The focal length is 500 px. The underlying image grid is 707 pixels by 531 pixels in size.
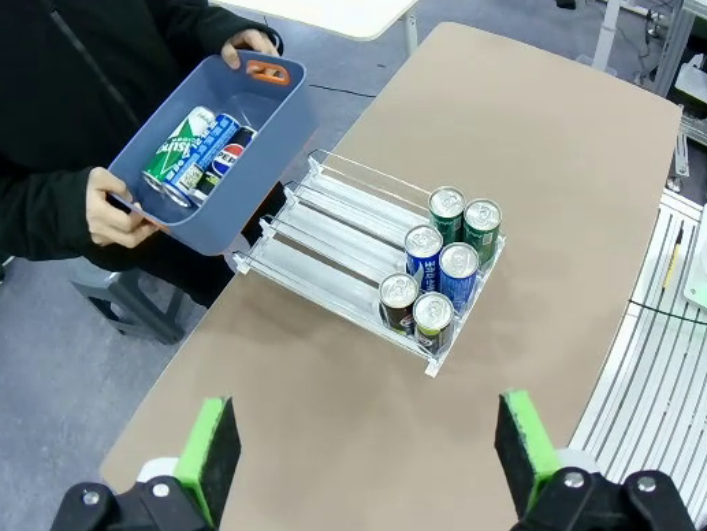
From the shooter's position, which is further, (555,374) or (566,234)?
(566,234)

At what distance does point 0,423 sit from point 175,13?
6.394 feet

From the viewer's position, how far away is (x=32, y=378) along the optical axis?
178.8 cm

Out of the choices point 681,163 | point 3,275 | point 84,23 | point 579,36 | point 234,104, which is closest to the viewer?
point 84,23

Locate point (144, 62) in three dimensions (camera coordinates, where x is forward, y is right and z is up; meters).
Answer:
(0.700, -0.341, 0.325)

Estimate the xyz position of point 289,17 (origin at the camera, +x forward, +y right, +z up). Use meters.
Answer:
(1.170, -0.173, 0.648)

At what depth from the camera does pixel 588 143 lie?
845mm

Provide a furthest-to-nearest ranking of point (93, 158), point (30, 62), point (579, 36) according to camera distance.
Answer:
point (579, 36) > point (93, 158) > point (30, 62)

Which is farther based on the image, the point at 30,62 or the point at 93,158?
the point at 93,158

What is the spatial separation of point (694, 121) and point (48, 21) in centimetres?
221.9

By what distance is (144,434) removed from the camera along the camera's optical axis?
0.723m

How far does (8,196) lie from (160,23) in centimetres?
39.4

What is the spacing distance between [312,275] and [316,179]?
19.3 cm

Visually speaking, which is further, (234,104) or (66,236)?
(234,104)

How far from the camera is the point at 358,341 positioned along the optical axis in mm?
745

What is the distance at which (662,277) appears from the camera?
843 millimetres

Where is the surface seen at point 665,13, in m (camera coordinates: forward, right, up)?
(2.246, 1.864, 1.503)

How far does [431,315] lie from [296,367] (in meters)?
0.243

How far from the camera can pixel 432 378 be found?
70.2 centimetres

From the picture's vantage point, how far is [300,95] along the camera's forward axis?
0.644 meters

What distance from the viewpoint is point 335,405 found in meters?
0.705

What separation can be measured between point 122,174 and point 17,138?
176mm

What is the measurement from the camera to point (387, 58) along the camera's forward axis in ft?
7.565
